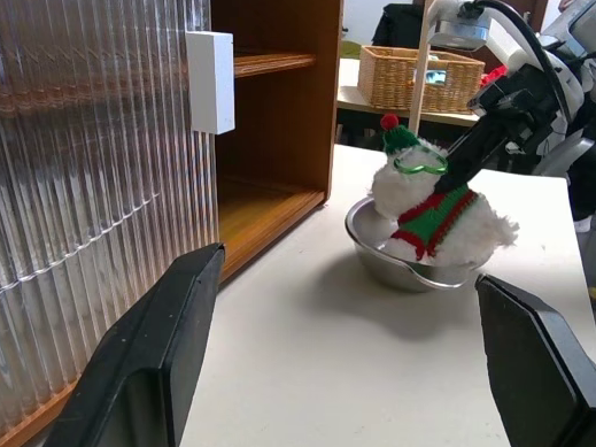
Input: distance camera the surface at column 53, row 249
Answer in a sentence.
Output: The surface at column 53, row 249 has a depth from the camera of 205 mm.
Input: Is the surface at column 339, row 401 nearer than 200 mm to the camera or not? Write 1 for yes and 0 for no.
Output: 0
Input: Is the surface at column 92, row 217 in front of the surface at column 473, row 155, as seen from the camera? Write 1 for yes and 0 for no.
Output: 1
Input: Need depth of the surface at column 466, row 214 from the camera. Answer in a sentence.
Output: The surface at column 466, row 214 has a depth from the camera of 332 mm.
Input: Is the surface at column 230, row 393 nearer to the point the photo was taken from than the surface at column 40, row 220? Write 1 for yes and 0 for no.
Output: 0
